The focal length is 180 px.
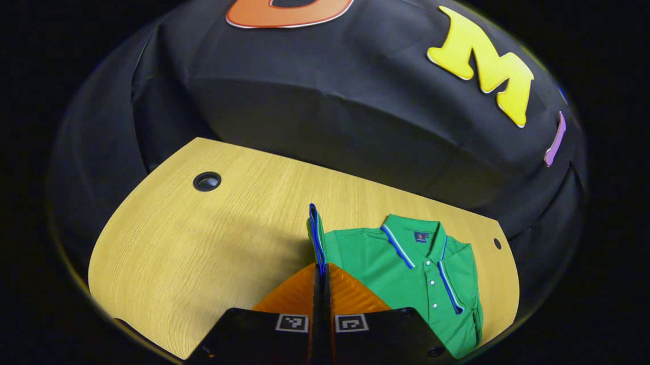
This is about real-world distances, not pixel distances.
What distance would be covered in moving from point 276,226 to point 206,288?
0.142 meters

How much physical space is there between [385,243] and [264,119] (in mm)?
347

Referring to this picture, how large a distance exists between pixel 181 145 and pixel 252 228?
0.385m

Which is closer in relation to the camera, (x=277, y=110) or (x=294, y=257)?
(x=294, y=257)

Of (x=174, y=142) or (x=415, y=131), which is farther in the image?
(x=174, y=142)

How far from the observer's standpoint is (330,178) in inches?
14.95

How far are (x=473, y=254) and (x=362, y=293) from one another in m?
0.388

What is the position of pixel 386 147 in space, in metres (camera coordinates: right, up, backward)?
(0.127, 0.082, -0.353)

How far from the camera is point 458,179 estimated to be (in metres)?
0.378

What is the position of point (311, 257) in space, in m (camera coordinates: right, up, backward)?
(-0.018, -0.114, -0.223)

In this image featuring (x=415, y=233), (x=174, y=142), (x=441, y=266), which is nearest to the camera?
(x=441, y=266)

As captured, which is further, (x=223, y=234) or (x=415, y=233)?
(x=415, y=233)

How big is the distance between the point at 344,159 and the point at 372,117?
0.119m

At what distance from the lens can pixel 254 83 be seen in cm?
28.0

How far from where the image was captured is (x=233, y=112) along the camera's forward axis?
323mm

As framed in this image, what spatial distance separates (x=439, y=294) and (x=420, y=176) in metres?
0.298

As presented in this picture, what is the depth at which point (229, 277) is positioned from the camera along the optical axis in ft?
0.538

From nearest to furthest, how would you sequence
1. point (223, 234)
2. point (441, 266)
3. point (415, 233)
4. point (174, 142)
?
point (223, 234)
point (441, 266)
point (415, 233)
point (174, 142)

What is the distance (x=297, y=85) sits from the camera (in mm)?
285

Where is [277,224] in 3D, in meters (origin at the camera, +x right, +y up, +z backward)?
(-0.069, -0.070, -0.251)

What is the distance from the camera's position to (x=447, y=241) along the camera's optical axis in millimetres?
308

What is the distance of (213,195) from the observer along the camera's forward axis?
25.4 centimetres

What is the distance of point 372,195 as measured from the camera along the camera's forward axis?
0.373m
